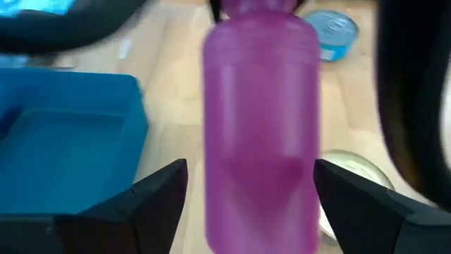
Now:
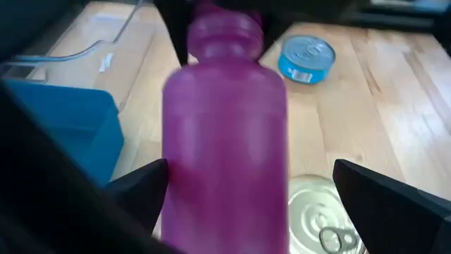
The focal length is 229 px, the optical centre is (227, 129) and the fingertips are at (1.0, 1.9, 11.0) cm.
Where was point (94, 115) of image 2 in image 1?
[120, 100]
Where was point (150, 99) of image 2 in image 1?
[170, 83]
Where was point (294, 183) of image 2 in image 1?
[324, 154]
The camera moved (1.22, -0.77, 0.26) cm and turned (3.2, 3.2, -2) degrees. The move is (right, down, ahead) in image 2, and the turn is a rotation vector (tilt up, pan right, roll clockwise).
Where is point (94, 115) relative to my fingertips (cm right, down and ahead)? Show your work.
Same point in image 1: (120, 100)
Lens distortion: small
Without the rotation = (120, 100) rotated by (-3.2, -3.2, 2) degrees = (106, 108)
Disparity in x = 106 - 94 = 12 px
Pixels from centre = 106 - 227 = -121 px
Depth = (focal length · move right - pixels from centre · move ahead) / disparity = (229 · 1.22 - (-121) · 0.26) / 12 = (279.38 - (-31.46)) / 12 = 310.84 / 12 = 25.9 cm
Right of the camera ≈ -15.3 cm
Down from the camera ≈ -1.6 cm
From the fingertips = (right, down, depth) - fingertips = (-15.3, -1.6, 25.9) - (1.0, 1.9, 11.0) = (-16.3, -3.5, 14.9) cm
Would the fingertips close on that exact spot? no
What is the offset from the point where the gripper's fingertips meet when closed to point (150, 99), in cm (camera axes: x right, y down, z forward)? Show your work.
Same point in image 1: (170, 83)
Lens distortion: small
Without the rotation = (170, 83) rotated by (-3.2, -3.2, 2) degrees = (158, 93)
Disparity in x = 158 - 150 = 8 px, too small to triangulate
Depth by eye ≈ 32.4 cm
Right of the camera = (x - centre x) · depth / focal length = (150 - 227) · 32.4 / 229 = -10.9 cm
Down from the camera = (y - centre y) · depth / focal length = (99 - 129) · 32.4 / 229 = -4.2 cm
From the fingertips = (right, down, depth) - fingertips = (-10.9, -4.2, 32.4) - (1.0, 1.9, 11.0) = (-11.9, -6.1, 21.4) cm
Would the fingertips close on that exact spot? no
